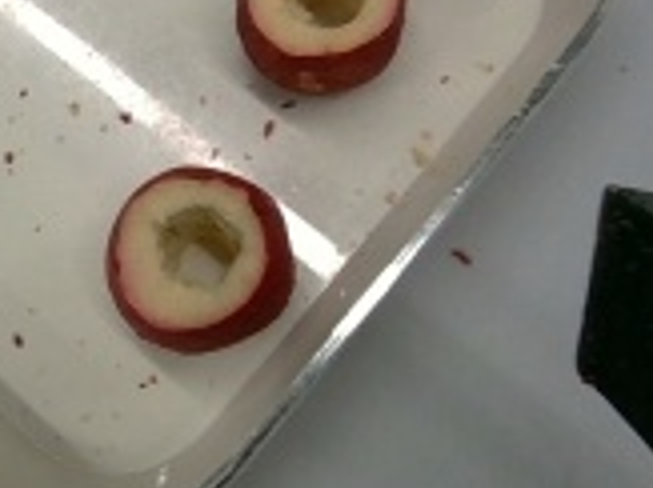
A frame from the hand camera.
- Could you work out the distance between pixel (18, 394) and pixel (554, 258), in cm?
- 9.7 cm.
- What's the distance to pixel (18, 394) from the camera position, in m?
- 0.150 m.
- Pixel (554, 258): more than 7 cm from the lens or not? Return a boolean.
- True
